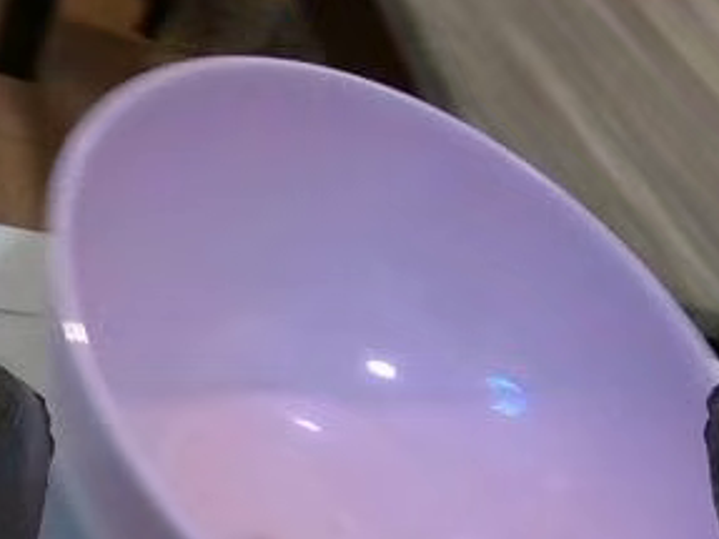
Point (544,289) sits 23 cm from the camera.
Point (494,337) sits 24 cm from the camera.
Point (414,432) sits 23 cm from the camera.
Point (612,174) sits 37 cm from the camera.
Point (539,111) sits 38 cm from the camera.
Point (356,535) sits 21 cm from the camera.
